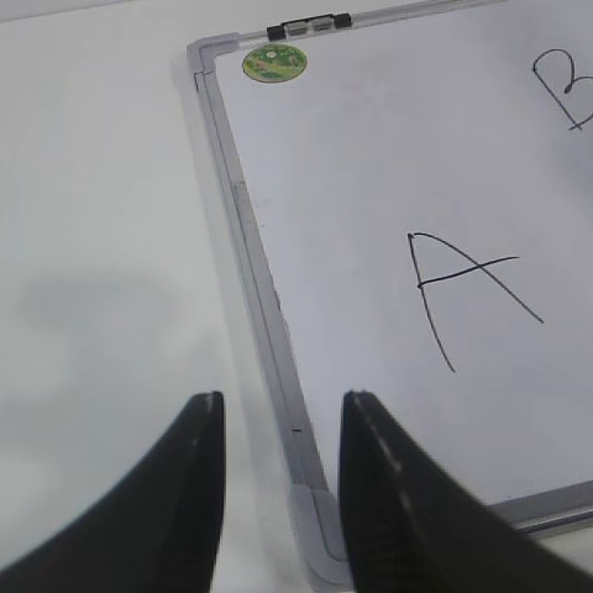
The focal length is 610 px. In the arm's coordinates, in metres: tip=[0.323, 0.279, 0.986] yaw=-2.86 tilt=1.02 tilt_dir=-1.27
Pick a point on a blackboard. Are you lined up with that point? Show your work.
Blackboard: at (260, 264)
Going straight down, the gripper lands: below the picture
Offset right in the picture ≈ -0.018 m
Offset up in the picture ≈ 0.218 m
Picture right, in the arm's axes = (cos(yaw), sin(yaw)) = (cos(-2.86), sin(-2.86)) = (-0.961, -0.278)
Picture up, in the arm's axes = (-sin(yaw), cos(yaw)) = (0.278, -0.961)
Move = offset right × picture right + offset up × picture up = -0.018 × (-0.961, -0.278) + 0.218 × (0.278, -0.961) = (0.078, -0.204) m
New position = tip + move = (0.323, 0.279) + (0.078, -0.204) = (0.401, 0.075) m
Distance to move = √(0.078² + (-0.204)²) = 0.218 m
Lined up (within 0.02 m)? 0.218 ≥ 0.02, so no
